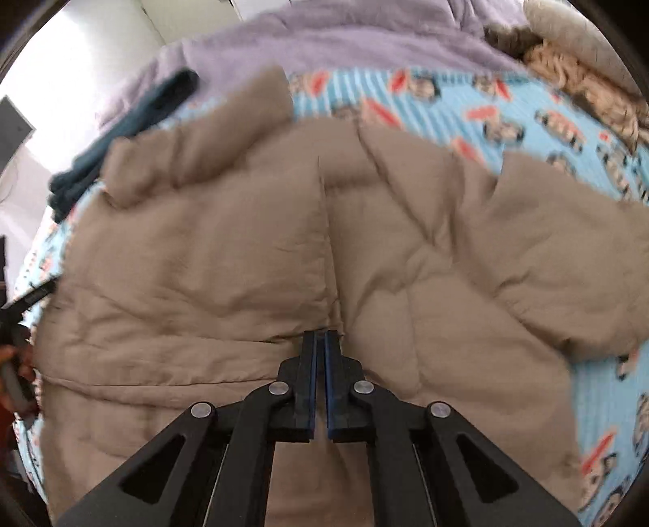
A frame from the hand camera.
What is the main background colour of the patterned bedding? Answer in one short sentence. The patterned bedding is mainly light blue.
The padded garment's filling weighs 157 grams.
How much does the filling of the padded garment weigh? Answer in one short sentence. The filling weighs 157 grams.
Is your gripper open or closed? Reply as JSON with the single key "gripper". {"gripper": "closed"}
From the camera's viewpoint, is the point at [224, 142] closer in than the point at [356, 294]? no
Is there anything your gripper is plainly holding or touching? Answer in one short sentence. No, the fingertips are over the padded garment, but it isn't clear that they are touching it, and nothing is plainly held.
